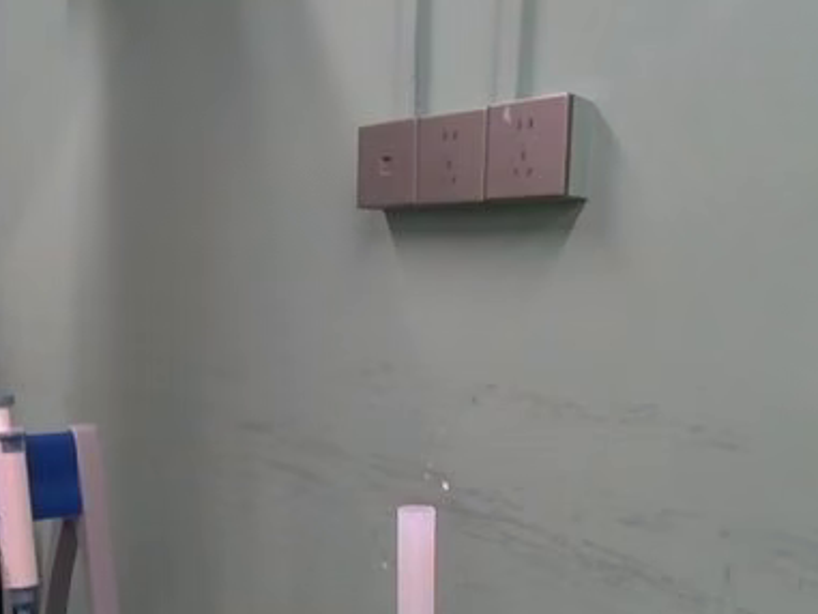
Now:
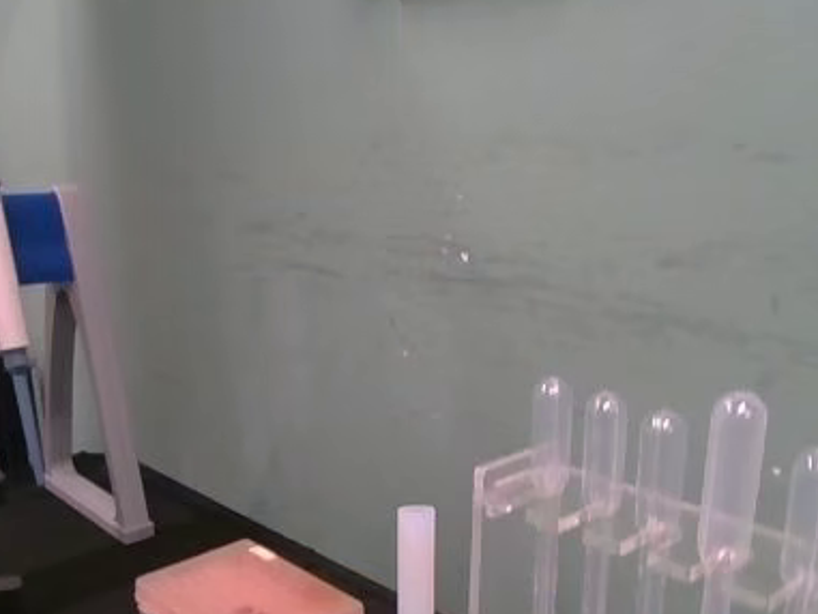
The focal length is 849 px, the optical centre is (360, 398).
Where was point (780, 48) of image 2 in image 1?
[729, 352]
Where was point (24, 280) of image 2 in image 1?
[37, 517]
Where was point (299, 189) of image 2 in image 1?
[293, 399]
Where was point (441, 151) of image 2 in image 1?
[427, 387]
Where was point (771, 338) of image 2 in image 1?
[724, 604]
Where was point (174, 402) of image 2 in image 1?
[156, 576]
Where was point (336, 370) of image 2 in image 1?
[317, 571]
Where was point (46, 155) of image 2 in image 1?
[55, 323]
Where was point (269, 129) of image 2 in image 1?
[268, 340]
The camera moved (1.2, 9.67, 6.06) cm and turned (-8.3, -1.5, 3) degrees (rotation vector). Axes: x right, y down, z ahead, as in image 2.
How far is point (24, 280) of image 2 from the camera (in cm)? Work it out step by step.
Same point in image 1: (37, 517)
Lens distortion: small
Without the rotation = (37, 517) rotated by (8.3, 1.5, -3) degrees = (69, 409)
Disparity in y = 409 - 280 = 129 px
Pixels from centre = 409 - 398 = 11 px
Depth = (focal length * move down - pixels from centre * move ahead) / disparity = (849 * 9.67 - 11 * 6.06) / 129 = (8209.83 - 66.66) / 129 = 8143.17 / 129 = 63.1 cm
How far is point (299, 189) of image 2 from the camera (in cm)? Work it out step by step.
Same point in image 1: (293, 399)
Lens distortion: small
Without the rotation = (293, 399) rotated by (8.3, 1.5, -3) degrees = (312, 278)
Disparity in y = 278 - 189 = 89 px
Pixels from centre = 278 - 398 = -120 px
Depth = (focal length * move down - pixels from centre * move ahead) / disparity = (849 * 9.67 - (-120) * 6.06) / 89 = (8209.83 - (-727.2)) / 89 = 8937.03 / 89 = 100.4 cm
